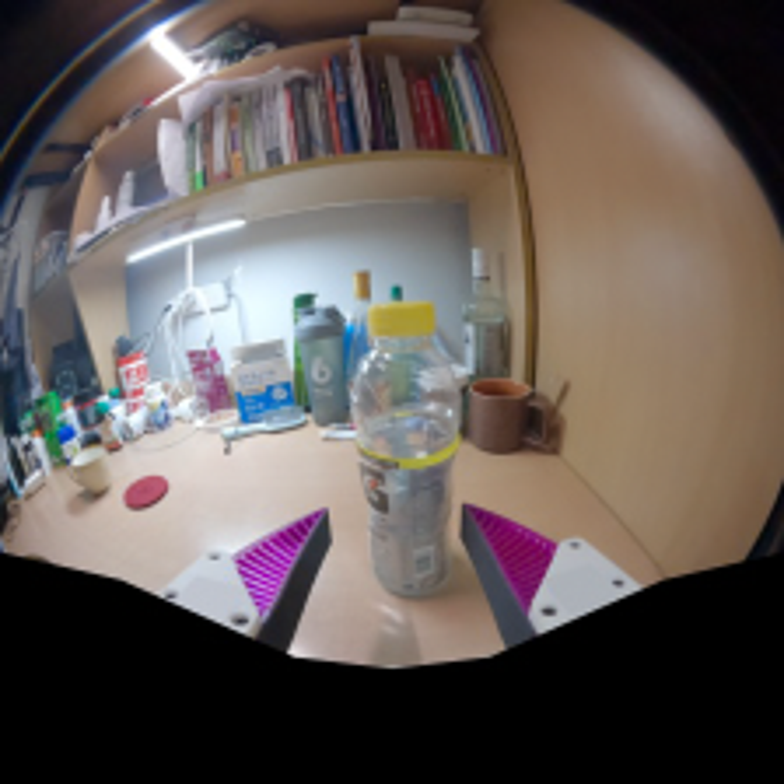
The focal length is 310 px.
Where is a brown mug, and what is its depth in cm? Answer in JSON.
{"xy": [505, 414], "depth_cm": 42.9}
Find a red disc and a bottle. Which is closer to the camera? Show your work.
Red disc: at (148, 491), depth ≈ 33.8 cm
Bottle: at (411, 432), depth ≈ 17.5 cm
Depths: 17.5 < 33.8
Closer: bottle
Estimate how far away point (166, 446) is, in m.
0.502
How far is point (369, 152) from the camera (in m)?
0.368
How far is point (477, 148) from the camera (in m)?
0.385
